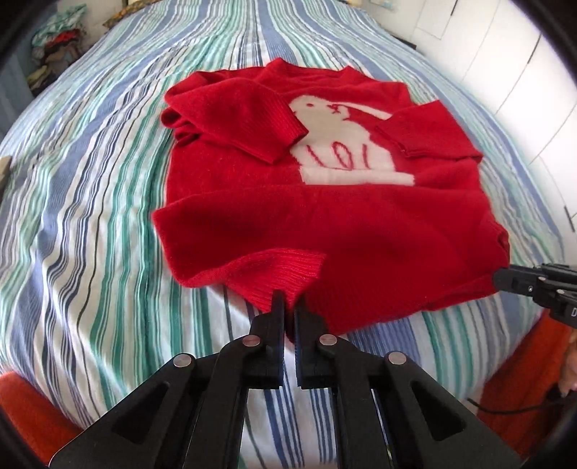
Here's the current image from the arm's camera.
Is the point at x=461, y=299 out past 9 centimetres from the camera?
yes
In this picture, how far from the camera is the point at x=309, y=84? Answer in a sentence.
Relative to the camera, the point at x=309, y=84 sits at a depth of 27.8 centimetres.
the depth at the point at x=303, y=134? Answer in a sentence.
Measured from the camera, the point at x=303, y=134 is 19.9 centimetres away.
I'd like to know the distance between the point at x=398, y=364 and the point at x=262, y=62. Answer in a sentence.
The real-world distance between the point at x=398, y=364 and the point at x=262, y=62 is approximately 44.6 centimetres.
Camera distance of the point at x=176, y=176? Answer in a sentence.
The point at x=176, y=176 has a depth from the camera of 17.7 centimetres.
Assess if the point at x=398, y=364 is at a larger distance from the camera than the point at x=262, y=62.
no
